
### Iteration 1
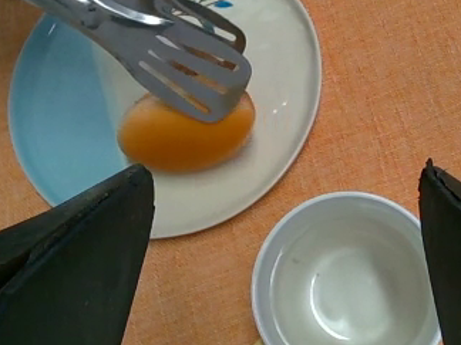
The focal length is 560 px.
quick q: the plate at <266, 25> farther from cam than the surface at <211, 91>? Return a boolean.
true
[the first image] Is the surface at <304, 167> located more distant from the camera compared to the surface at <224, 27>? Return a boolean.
true
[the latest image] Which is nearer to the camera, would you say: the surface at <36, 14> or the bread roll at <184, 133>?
Between the surface at <36, 14> and the bread roll at <184, 133>, the one that comes first in depth is the bread roll at <184, 133>.

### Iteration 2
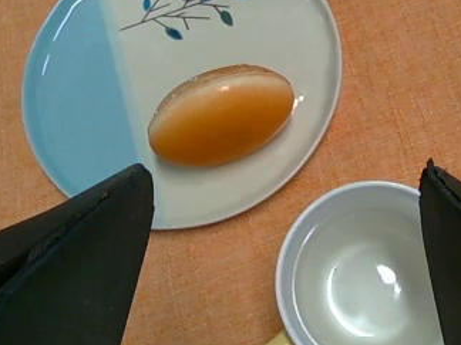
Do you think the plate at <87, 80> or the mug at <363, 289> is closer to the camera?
Comparing the plate at <87, 80> and the mug at <363, 289>, the smaller distance from the camera belongs to the mug.
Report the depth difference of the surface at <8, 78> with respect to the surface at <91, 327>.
From the camera, the surface at <8, 78> is more distant than the surface at <91, 327> by 0.282 meters.
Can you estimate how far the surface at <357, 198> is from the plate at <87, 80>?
The surface at <357, 198> lies at a distance from the plate at <87, 80> of about 0.220 meters.
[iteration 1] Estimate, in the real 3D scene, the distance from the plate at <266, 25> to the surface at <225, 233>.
The actual distance between the plate at <266, 25> and the surface at <225, 233> is close to 0.140 meters.
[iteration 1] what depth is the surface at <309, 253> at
The distance from the camera to the surface at <309, 253> is 0.253 meters.

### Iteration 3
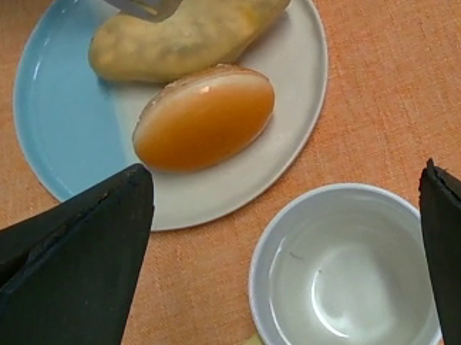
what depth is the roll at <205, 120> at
The roll at <205, 120> appears at a camera distance of 0.307 meters.
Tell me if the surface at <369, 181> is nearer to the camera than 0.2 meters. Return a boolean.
false
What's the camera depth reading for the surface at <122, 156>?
The surface at <122, 156> sits 0.364 meters from the camera.
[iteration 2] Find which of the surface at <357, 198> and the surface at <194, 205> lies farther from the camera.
Depth comparison of the surface at <357, 198> and the surface at <194, 205>: the farther is the surface at <194, 205>.
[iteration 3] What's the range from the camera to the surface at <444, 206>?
The picture puts the surface at <444, 206> at a depth of 0.120 meters.
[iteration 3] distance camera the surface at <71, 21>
The depth of the surface at <71, 21> is 0.398 meters.
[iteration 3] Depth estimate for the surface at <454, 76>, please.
The estimated depth of the surface at <454, 76> from the camera is 0.326 meters.
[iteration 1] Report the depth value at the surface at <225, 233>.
From where the picture was taken, the surface at <225, 233> is about 0.345 meters away.
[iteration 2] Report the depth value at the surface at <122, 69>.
The z-distance from the camera to the surface at <122, 69> is 0.375 meters.
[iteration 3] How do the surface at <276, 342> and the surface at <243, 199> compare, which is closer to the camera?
Of the two, the surface at <276, 342> and the surface at <243, 199>, the one nearest the camera is the surface at <276, 342>.
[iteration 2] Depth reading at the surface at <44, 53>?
The surface at <44, 53> appears at a camera distance of 0.388 meters.
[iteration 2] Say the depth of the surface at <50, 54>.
The estimated depth of the surface at <50, 54> from the camera is 0.388 meters.
